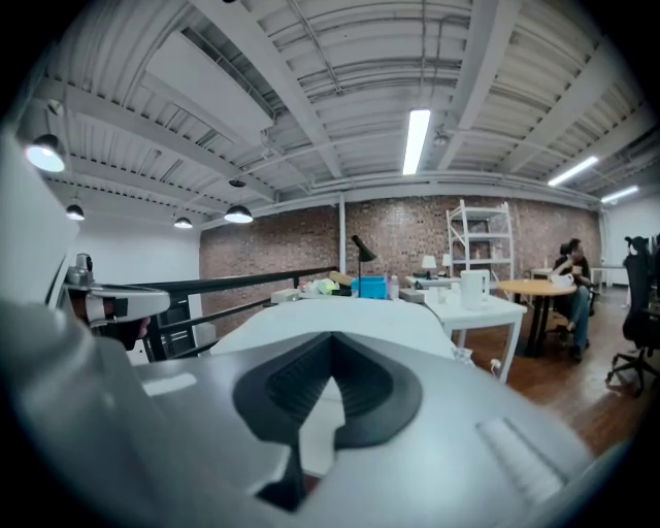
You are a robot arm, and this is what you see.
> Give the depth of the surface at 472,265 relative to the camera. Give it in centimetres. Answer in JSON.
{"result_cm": 242.0}
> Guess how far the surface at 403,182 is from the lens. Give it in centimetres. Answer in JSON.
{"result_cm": 270.2}
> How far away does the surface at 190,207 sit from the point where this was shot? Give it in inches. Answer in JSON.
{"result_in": 167.7}
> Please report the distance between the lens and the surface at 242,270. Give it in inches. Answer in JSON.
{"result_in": 171.2}
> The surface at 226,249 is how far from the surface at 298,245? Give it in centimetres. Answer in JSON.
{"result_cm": 290.8}
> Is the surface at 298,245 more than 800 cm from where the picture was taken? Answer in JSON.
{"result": false}
